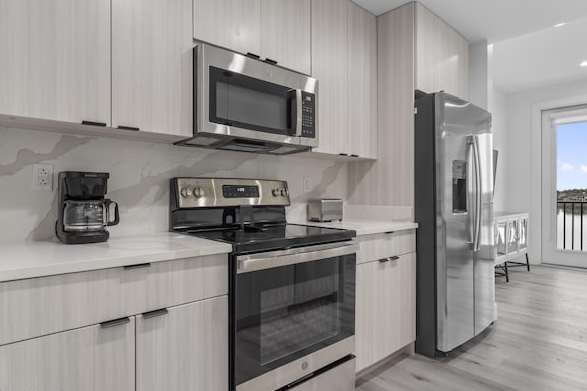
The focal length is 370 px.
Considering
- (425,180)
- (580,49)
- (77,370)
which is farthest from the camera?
(580,49)

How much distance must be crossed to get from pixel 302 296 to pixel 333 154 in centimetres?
107

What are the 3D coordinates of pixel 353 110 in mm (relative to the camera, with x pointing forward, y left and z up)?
(2613, -431, 608)

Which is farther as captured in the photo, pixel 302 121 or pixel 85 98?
pixel 302 121

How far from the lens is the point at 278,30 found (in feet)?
6.98

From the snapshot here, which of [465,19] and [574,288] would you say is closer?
[465,19]

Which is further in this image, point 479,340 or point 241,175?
point 479,340

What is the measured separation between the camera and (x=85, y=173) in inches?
61.9

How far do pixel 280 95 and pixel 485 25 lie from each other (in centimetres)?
205

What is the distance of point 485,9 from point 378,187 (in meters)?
1.55

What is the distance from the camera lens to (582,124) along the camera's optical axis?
17.1 ft

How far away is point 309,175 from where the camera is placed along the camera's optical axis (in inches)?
108

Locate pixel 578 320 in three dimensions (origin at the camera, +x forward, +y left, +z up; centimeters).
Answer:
(320, -254, -111)

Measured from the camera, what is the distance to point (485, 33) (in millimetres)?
3134

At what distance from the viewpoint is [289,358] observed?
1711 mm

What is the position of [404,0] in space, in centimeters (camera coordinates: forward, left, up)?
(262, -79, 139)

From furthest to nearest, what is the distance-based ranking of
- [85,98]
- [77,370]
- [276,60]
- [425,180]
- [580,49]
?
1. [580,49]
2. [425,180]
3. [276,60]
4. [85,98]
5. [77,370]

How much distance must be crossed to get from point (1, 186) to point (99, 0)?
2.84ft

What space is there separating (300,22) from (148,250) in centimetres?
164

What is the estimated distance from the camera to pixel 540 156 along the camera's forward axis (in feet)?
18.1

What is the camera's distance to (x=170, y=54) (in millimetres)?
1698

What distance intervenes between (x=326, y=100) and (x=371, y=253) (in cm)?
103

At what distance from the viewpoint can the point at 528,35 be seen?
3.79 m
